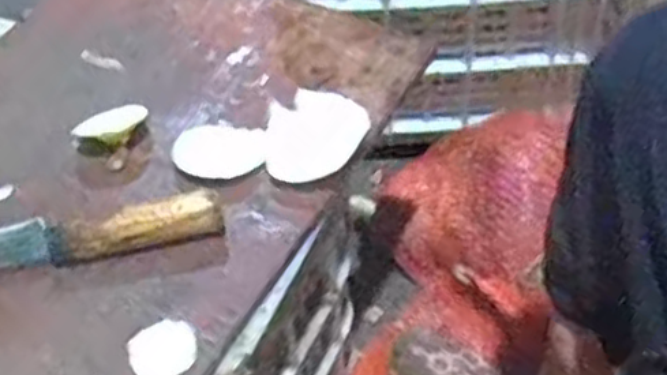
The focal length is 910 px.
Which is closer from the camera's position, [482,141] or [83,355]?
[83,355]

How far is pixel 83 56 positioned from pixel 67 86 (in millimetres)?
31

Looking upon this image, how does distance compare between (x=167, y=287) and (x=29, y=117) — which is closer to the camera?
(x=167, y=287)

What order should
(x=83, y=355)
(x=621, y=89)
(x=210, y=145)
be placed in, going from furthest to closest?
(x=210, y=145) → (x=83, y=355) → (x=621, y=89)

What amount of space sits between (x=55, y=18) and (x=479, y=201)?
405 millimetres

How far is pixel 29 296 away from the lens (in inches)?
20.93

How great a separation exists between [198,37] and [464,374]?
1.151ft

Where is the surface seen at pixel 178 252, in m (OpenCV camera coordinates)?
(-0.095, 0.040, 0.551)

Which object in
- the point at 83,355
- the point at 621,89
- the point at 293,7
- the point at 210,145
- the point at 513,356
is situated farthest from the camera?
the point at 513,356

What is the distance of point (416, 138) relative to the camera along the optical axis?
95.0 cm

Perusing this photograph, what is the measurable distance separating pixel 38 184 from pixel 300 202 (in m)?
0.175

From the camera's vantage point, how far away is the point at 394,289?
86.8 cm

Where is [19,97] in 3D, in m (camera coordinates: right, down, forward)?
(-0.224, -0.064, 0.648)

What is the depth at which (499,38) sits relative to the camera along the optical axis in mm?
852

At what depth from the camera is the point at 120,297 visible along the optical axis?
0.534 meters

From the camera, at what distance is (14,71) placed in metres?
0.663

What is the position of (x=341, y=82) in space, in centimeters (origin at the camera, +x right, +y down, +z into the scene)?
(0.6, -7.4, 64.4)

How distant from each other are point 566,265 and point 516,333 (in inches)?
11.68

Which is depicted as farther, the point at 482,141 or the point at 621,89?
the point at 482,141

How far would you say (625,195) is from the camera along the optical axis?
445 mm

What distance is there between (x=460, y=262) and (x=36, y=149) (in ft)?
1.289

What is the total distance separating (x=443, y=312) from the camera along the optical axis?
0.837 metres

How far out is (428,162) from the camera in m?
0.876
